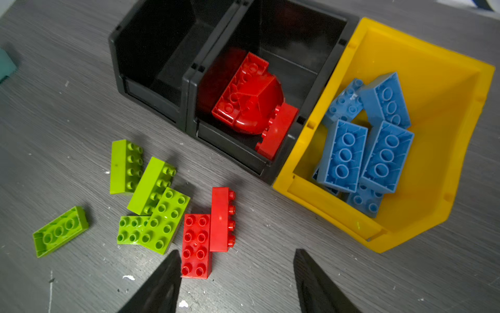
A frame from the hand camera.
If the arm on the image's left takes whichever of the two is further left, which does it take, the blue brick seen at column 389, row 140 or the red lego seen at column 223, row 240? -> the red lego
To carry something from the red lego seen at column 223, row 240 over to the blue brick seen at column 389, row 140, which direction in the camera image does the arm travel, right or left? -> right
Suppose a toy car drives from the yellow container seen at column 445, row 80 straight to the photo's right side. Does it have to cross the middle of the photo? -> no
